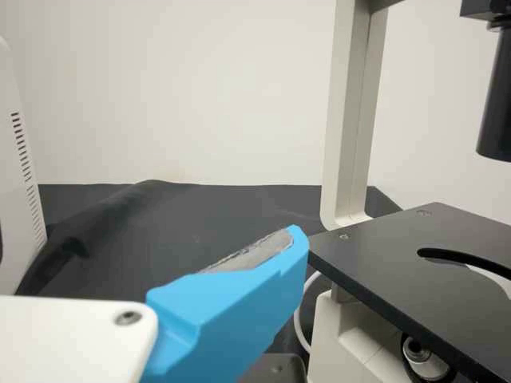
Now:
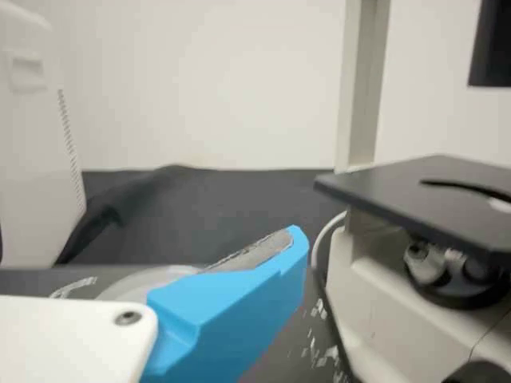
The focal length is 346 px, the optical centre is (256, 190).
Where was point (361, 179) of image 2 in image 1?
[350, 246]
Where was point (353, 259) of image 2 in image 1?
[341, 331]
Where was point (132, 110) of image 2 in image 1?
[104, 124]
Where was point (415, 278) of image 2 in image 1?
[413, 370]
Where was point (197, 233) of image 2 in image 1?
[170, 267]
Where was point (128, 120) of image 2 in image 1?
[100, 134]
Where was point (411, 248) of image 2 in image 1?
[411, 344]
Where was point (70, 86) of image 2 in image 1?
[37, 97]
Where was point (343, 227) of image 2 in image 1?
[330, 293]
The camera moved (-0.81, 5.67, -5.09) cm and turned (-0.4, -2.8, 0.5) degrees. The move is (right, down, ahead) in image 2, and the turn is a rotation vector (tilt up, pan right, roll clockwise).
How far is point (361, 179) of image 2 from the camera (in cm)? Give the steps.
In image 1: (350, 246)
Lens distortion: small
With the camera's turn undone = (350, 246) rotated by (0.4, 2.8, -0.5) degrees = (369, 243)
Shift in y = 243 - 179 = 64 px
Pixels from centre = 243 - 190 = 53 px
Depth = (focal length × move down - pixels from centre × move ahead) / shift = (346 × 5.67 - 53 × (-5.09)) / 64 = (1961.82 - (-269.77)) / 64 = 2231.59 / 64 = 34.9 cm
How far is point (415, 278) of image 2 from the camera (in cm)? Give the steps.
In image 1: (413, 370)
Lens distortion: small
With the camera's turn undone = (413, 370) rotated by (0.4, 2.8, -0.5) degrees = (435, 370)
Shift in y = 370 - 278 = 92 px
Pixels from centre = 370 - 190 = 180 px
Depth = (focal length × move down - pixels from centre × move ahead) / shift = (346 × 5.67 - 180 × (-5.09)) / 92 = (1961.82 - (-916.2)) / 92 = 2878.02 / 92 = 31.3 cm
